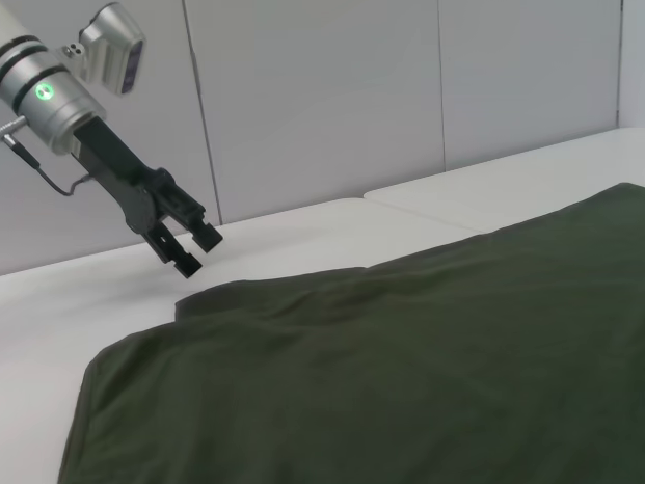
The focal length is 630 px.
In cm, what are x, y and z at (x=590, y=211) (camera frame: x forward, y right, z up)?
(68.1, 28.9, 3.3)

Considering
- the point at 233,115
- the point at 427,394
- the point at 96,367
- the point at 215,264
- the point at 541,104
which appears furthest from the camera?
the point at 541,104

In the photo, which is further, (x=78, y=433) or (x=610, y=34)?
(x=610, y=34)

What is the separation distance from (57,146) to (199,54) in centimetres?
29.6

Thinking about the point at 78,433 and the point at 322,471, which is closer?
the point at 322,471

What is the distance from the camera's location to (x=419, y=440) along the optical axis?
13.12 inches

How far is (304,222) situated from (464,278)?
314 mm

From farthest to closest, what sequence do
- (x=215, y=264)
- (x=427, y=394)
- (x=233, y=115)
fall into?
(x=233, y=115) > (x=215, y=264) > (x=427, y=394)

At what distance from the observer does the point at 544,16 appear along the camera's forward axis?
1015 mm

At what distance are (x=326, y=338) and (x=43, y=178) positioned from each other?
43.6 cm

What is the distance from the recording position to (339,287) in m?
0.547

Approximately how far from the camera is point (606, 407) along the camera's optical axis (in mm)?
343

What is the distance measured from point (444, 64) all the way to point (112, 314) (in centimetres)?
62.6

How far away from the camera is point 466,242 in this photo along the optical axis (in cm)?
63.4

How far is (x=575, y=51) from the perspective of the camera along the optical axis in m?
1.063

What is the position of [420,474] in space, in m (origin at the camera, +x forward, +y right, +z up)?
(0.308, 0.048, -0.113)

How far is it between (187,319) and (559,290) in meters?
0.296

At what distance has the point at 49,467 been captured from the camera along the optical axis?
368 millimetres

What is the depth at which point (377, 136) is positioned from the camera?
36.82 inches

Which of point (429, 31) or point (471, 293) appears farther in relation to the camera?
point (429, 31)

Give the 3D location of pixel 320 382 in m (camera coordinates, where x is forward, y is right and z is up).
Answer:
(0.402, -0.001, -0.090)

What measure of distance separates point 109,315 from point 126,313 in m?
0.016

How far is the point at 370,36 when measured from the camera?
888mm
